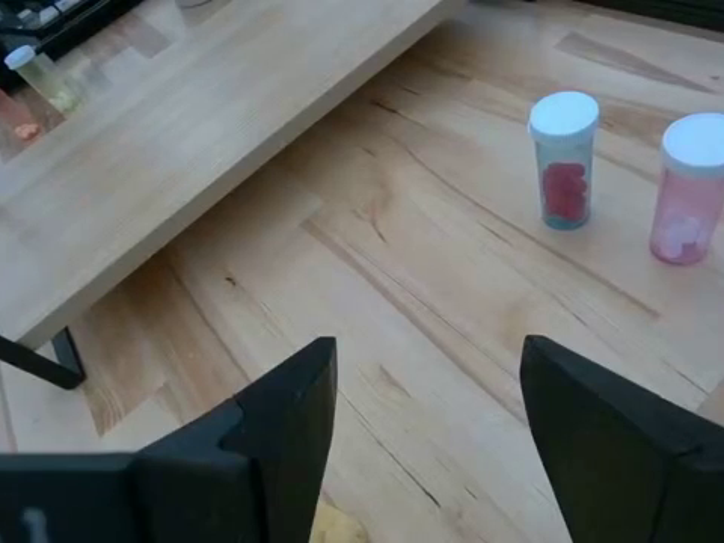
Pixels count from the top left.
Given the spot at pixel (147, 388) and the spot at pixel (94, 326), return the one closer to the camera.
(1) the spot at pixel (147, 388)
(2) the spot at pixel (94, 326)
1
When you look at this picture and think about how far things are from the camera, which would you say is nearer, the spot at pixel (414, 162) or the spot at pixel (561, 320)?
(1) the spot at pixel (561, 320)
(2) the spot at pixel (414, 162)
1
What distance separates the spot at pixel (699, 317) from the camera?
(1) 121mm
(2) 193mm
2
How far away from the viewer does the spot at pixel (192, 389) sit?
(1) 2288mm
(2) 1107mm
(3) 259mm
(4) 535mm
3
